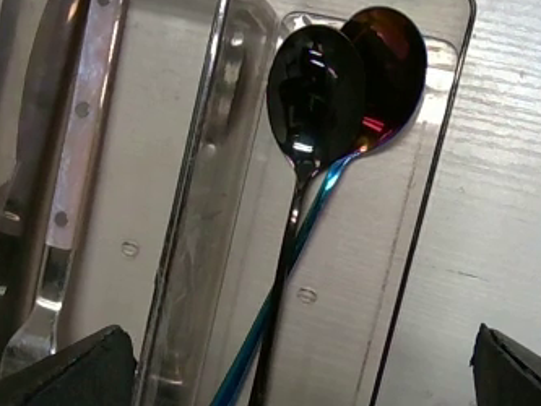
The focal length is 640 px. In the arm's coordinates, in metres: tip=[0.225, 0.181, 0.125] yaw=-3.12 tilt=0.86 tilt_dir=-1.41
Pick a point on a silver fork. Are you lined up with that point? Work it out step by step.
Silver fork: pixel (33, 340)
Going straight down, the gripper lands at: (359, 302)
Offset right in the image: about -0.137 m
Offset up in the image: about -0.017 m
Image right, in the arm's axes = (cos(yaw), sin(yaw)) = (cos(-3.12), sin(-3.12)) = (-1.000, -0.022)
Image up, in the arm's axes = (-sin(yaw), cos(yaw)) = (0.022, -1.000)
Move = offset right * image right + offset up * image up = -0.137 * (-1.000, -0.022) + (-0.017) * (0.022, -1.000) = (0.137, 0.020) m
Target = tip + move = (0.225, 0.181) + (0.137, 0.020) = (0.362, 0.201) m
Distance to move = sqrt(0.137^2 + 0.020^2) = 0.138 m
Lined up (within 0.02 m)? 0.138 >= 0.02, so no
